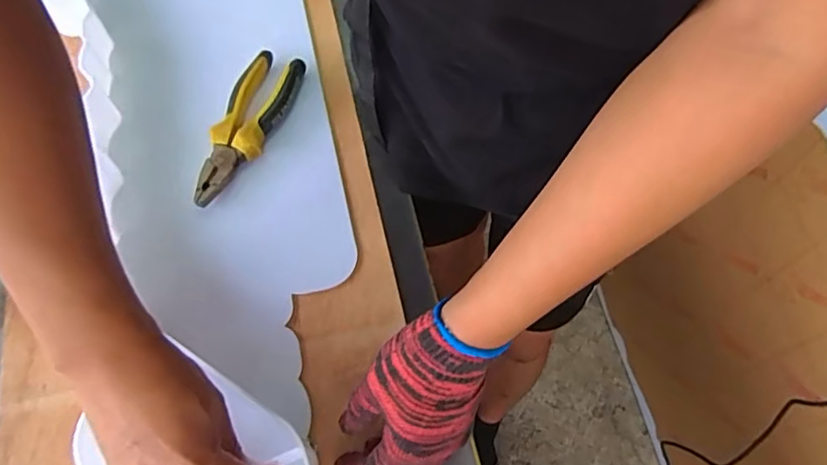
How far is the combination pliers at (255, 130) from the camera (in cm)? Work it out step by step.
Edges: (293, 58), (204, 207)
Actual size across the line of sight ≈ 17.5 cm
Size in the image = √((293 − 204)² + (207 − 58)²) = 174 px
Focal length ≈ 560 px
Depth = focal length × actual size ÷ size in the image = 560 × 17.5 ÷ 174 = 56.3 cm
